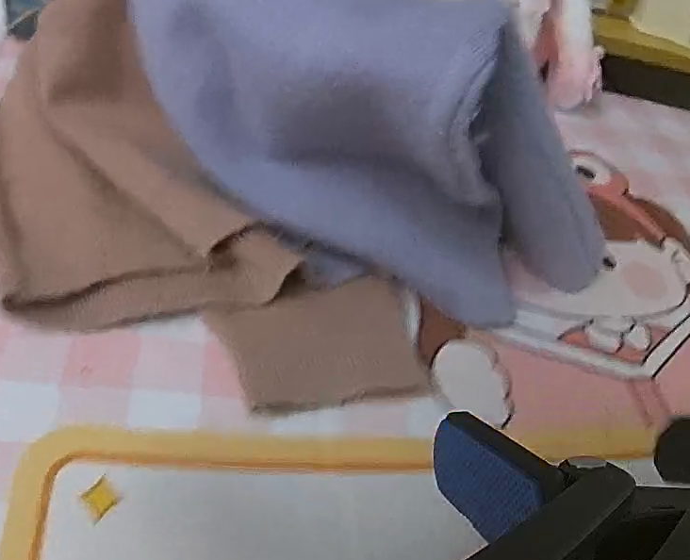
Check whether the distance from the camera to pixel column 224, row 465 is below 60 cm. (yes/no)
yes
